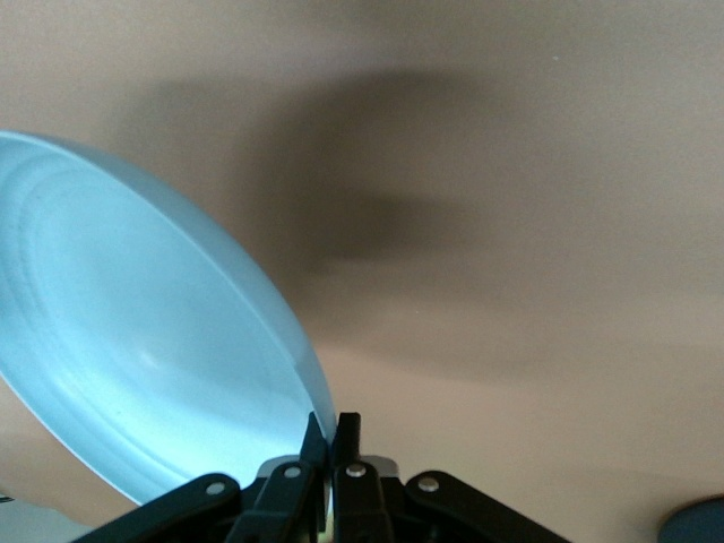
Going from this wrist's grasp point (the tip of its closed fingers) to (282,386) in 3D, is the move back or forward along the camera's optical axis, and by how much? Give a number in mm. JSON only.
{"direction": "forward", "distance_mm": 25}

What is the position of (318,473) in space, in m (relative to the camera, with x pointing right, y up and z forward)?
(-0.013, -0.056, 0.123)

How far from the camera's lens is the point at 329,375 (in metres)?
0.352

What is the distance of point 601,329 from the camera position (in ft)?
0.851

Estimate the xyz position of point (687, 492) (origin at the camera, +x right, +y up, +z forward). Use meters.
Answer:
(0.242, -0.165, 0.326)

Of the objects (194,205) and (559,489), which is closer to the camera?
(194,205)

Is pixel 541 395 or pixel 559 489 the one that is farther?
pixel 559 489

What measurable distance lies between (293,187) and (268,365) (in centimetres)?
11.4

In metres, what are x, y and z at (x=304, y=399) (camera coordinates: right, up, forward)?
(-0.025, -0.053, 0.184)

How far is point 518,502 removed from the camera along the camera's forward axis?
0.395 m

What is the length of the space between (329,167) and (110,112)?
0.456 ft

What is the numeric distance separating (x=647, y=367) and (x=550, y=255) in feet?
0.337

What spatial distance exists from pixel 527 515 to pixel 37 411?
1.304 ft

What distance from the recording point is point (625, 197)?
0.690ft

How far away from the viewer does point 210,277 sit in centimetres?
16.8

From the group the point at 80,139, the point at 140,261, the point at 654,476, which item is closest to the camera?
the point at 140,261

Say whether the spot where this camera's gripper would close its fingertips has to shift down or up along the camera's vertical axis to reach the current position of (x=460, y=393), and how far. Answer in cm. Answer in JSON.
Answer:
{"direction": "down", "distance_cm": 2.9}

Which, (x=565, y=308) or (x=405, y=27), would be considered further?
(x=565, y=308)

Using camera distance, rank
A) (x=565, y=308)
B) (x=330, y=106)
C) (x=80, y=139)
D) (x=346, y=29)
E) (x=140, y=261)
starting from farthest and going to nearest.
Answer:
(x=80, y=139)
(x=565, y=308)
(x=330, y=106)
(x=346, y=29)
(x=140, y=261)

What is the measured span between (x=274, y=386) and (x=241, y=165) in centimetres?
13.4

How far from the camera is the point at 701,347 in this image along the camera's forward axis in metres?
0.249

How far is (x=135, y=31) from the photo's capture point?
8.87 inches

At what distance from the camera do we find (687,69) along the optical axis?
17.4 centimetres

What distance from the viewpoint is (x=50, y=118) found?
0.274 metres

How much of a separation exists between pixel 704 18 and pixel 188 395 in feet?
0.895

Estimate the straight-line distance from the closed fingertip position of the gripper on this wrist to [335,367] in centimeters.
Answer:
18.2

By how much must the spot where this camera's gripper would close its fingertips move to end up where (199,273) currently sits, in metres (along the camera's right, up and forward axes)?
(-0.053, 0.060, 0.005)
